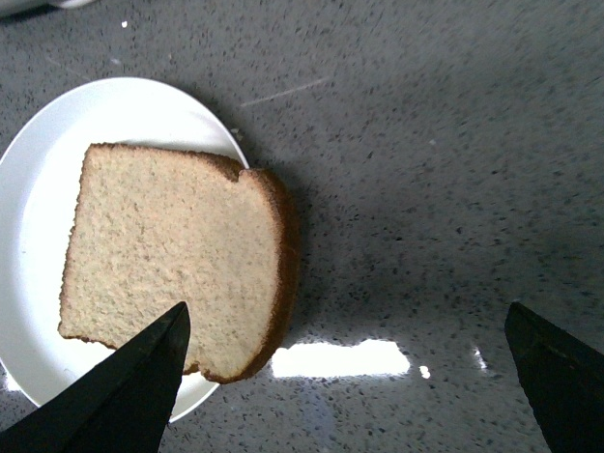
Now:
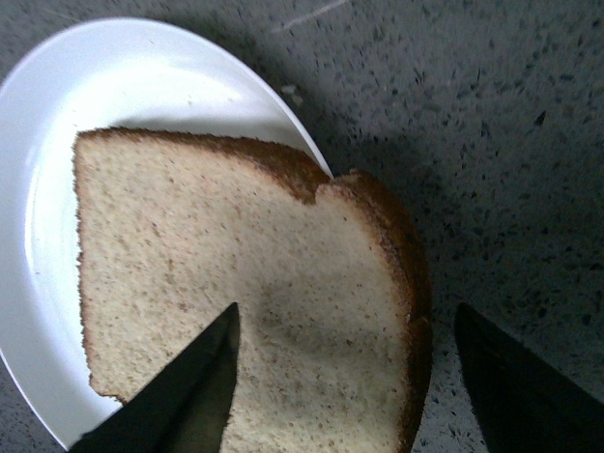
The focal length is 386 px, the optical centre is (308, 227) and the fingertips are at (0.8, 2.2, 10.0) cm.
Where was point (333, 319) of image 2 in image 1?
[242, 249]
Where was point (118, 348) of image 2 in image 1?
[89, 297]
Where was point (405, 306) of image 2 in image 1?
[279, 233]
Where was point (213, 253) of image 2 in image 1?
[173, 218]
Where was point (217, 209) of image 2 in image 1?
[181, 190]
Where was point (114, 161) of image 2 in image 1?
[113, 163]
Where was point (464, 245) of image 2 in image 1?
[330, 227]
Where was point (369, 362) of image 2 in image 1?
[259, 272]
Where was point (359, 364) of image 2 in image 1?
[253, 275]
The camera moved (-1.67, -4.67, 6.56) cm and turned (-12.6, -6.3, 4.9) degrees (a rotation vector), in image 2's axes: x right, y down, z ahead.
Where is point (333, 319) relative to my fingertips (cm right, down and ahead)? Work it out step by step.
Match in image 1: (242, 249)
Lens distortion: small
Corrected for the turn = (242, 249) rotated by (12.6, 6.3, -4.9) degrees = (283, 168)
Disparity in y = 168 − 319 = -151 px
Pixels from centre = 168 − 227 = -59 px
Depth = (focal length × move down − pixels from centre × move ahead) ÷ disparity = (386 × (-4.67) − (-59) × 6.56) ÷ (-151) = (-1802.62 − (-387.04)) ÷ (-151) = -1415.58 ÷ (-151) = 9.4 cm
Right of the camera = (x − centre x) × depth ÷ focal length = (333 − 308) × 9.4 ÷ 386 = 0.6 cm
Down from the camera = (y − centre y) × depth ÷ focal length = (319 − 227) × 9.4 ÷ 386 = 2.2 cm
From the fingertips = (right, down, depth) − fingertips = (0.6, 2.2, 9.4) − (0.8, 2.2, 10.0) = (-0.2, 0.0, -0.6) cm
Would the fingertips close on that exact spot? yes
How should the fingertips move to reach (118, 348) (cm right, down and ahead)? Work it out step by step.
Match in image 1: (89, 297)
Lens distortion: small
Corrected for the turn = (89, 297) rotated by (12.6, 6.3, -4.9) degrees = (148, 225)
Disparity in y = 225 − 348 = -123 px
Pixels from centre = 225 − 227 = -2 px
Depth = (focal length × move down − pixels from centre × move ahead) ÷ disparity = (386 × (-4.67) − (-2) × 6.56) ÷ (-123) = (-1802.62 − (-13.12)) ÷ (-123) = -1789.5 ÷ (-123) = 14.5 cm
Right of the camera = (x − centre x) × depth ÷ focal length = (118 − 308) × 14.5 ÷ 386 = -7.1 cm
Down from the camera = (y − centre y) × depth ÷ focal length = (348 − 227) × 14.5 ÷ 386 = 4.5 cm
From the fingertips = (right, down, depth) − fingertips = (-7.1, 4.5, 14.5) − (0.8, 2.2, 10.0) = (-7.9, 2.3, 4.5) cm
Would the fingertips close on that exact spot? no
